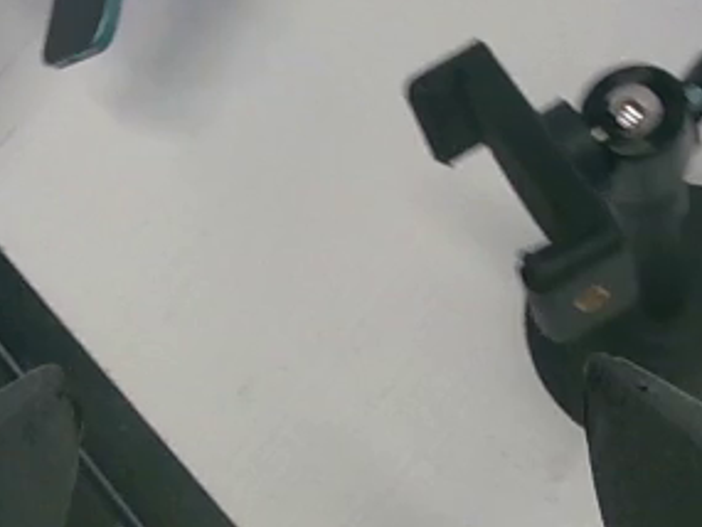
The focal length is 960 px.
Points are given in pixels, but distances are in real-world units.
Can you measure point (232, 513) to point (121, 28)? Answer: about 283 millimeters
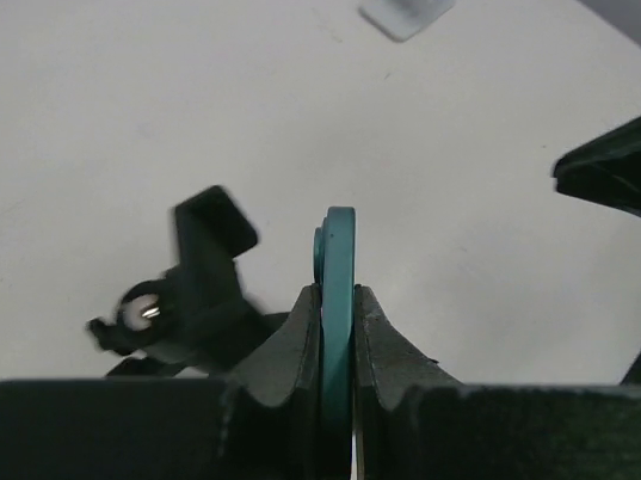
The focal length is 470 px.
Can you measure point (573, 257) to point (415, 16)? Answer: about 304 millimeters
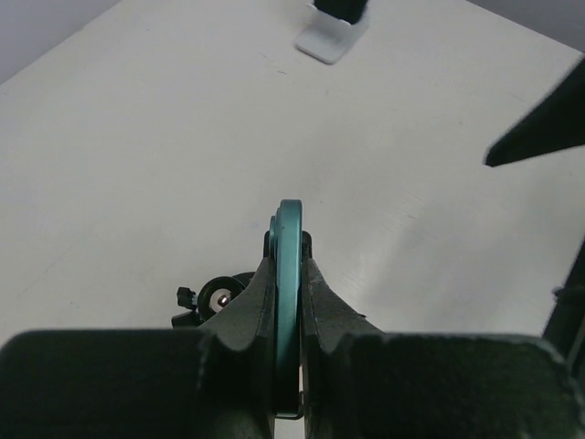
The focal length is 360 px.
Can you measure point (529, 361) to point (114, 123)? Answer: about 501 millimeters
